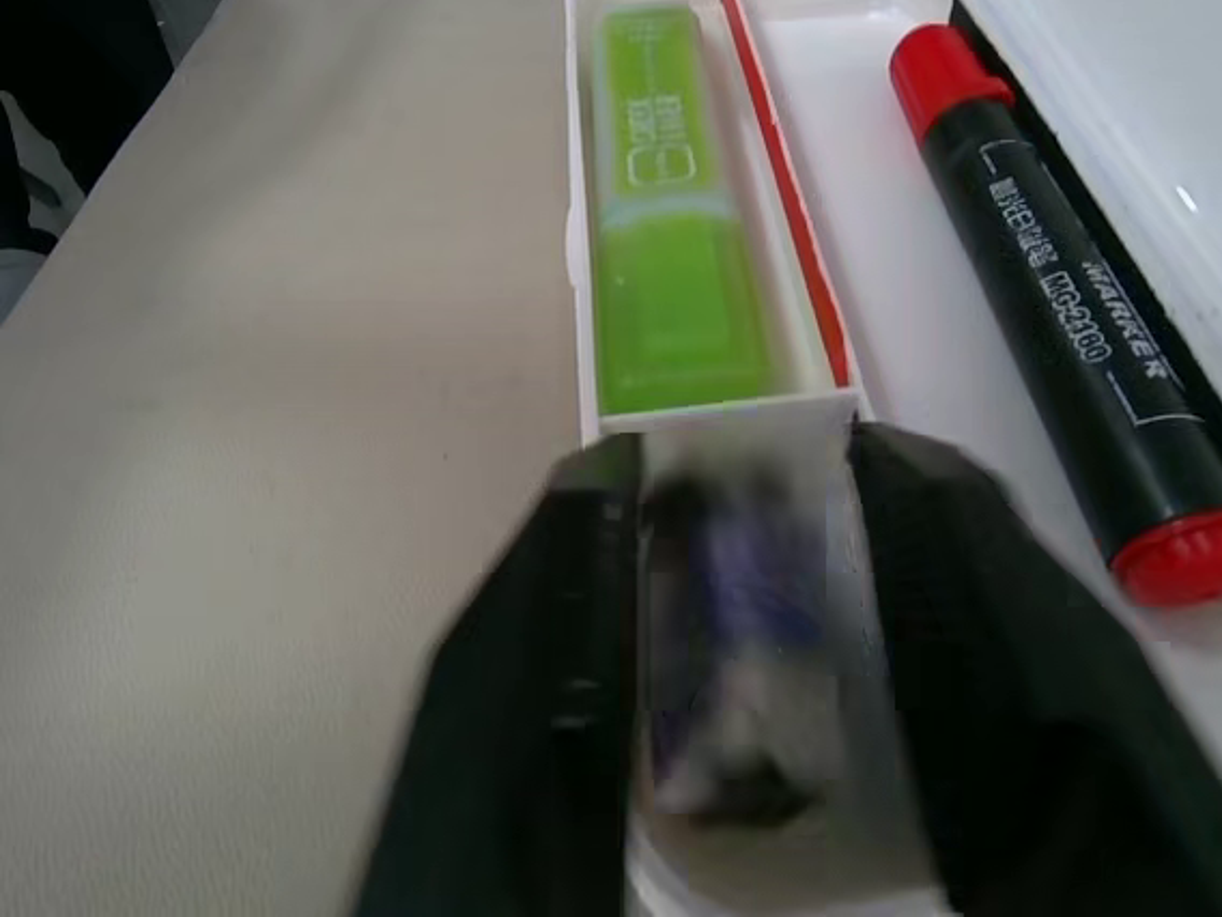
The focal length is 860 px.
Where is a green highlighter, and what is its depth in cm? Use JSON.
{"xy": [680, 334], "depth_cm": 11.9}
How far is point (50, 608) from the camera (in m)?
0.120
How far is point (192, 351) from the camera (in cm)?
15.1
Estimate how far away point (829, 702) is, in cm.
8.8
